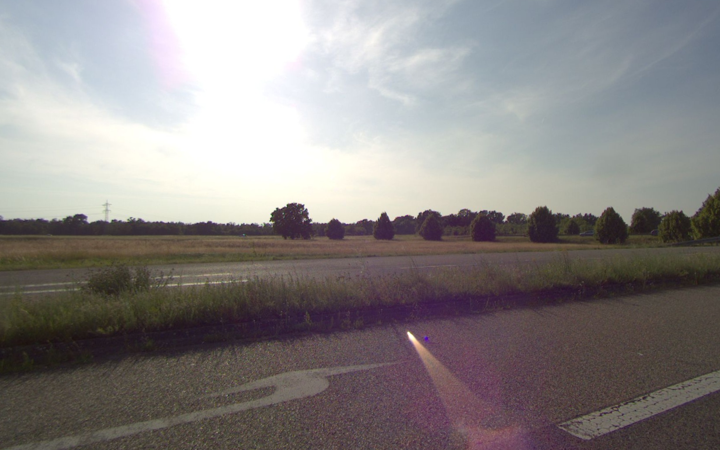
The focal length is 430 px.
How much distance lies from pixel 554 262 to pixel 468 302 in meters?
4.11

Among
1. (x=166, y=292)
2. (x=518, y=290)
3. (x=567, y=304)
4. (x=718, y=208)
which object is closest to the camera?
(x=166, y=292)

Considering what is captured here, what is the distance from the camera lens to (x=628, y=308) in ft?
25.1

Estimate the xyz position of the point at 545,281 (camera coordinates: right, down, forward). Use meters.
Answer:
(3.85, 1.11, 8.99)

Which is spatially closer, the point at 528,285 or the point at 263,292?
the point at 263,292

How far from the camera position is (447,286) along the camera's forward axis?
25.3 feet

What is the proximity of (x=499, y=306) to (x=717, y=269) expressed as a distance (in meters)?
9.53

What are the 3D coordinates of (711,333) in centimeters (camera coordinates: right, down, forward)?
(484, 144, 601)

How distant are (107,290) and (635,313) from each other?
8.47m

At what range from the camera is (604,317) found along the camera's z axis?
686 centimetres

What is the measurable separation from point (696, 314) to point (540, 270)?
2.97 metres

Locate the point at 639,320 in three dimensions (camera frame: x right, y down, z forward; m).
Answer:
(4.27, 1.40, 6.64)

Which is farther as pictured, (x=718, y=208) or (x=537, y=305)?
(x=718, y=208)

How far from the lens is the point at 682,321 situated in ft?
21.7

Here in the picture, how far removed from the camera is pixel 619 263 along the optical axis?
36.4 ft

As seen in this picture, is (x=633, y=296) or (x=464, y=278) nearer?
(x=464, y=278)

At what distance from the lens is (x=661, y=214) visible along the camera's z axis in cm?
8034

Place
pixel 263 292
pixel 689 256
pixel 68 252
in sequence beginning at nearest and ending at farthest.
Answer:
pixel 263 292, pixel 689 256, pixel 68 252

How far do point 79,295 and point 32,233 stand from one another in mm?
74503

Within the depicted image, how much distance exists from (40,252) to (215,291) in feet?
82.4

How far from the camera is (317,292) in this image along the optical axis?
22.2 feet

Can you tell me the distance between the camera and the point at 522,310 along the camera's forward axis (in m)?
7.37

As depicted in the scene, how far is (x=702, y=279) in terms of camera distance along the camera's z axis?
11620 millimetres
